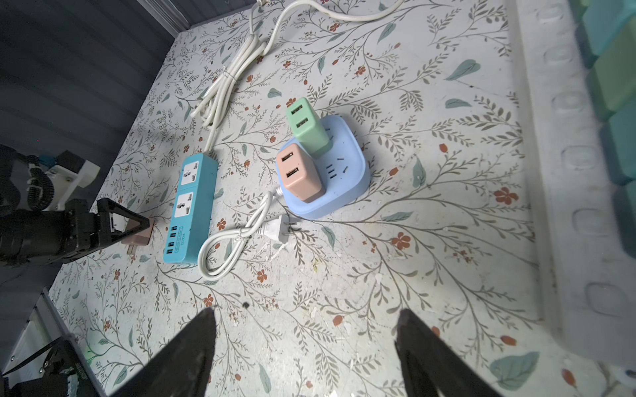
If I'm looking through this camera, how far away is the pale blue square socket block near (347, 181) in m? 0.224 m
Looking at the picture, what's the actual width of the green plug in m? 0.028 m
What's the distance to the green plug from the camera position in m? 0.211 m
